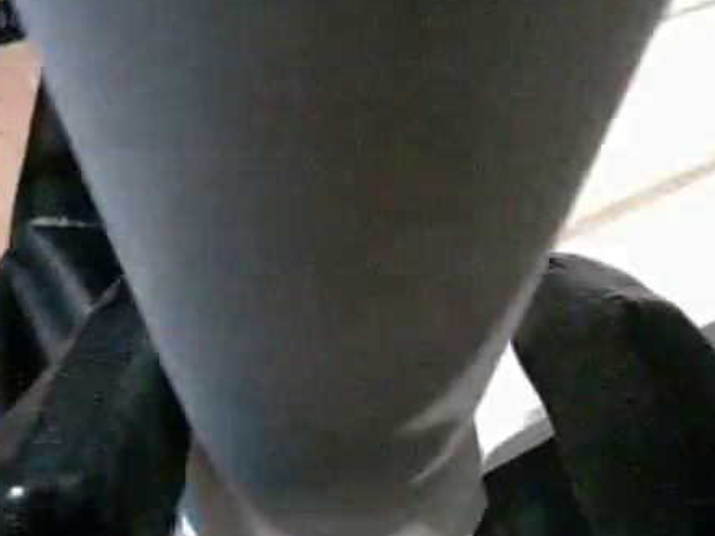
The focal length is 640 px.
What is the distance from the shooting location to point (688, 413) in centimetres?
6.8

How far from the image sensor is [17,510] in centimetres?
5.2

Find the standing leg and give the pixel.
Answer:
[330,190]

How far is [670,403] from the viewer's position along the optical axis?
7.0cm

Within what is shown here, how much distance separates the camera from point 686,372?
70mm

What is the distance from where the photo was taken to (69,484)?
0.179 ft
